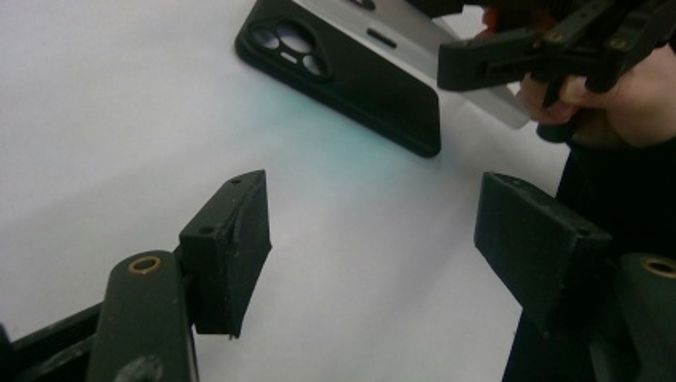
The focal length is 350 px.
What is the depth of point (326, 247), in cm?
18.8
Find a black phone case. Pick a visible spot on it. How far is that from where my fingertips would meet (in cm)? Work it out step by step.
Where the fingertips would meet: at (368, 197), depth ≈ 11.2 cm
Black phone case: at (329, 67), depth ≈ 23.6 cm
Forward = object depth - fingertip depth = 23.6 - 11.2 = 12.4 cm
Right of the fingertips ≈ -1.6 cm
Down from the fingertips ≈ -8.7 cm
Straight-line distance = √(forward² + right² + down²) = √(12.4² + (-1.6)² + (-8.7)²) = 15.2 cm
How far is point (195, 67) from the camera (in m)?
0.197
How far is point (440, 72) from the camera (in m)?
0.158
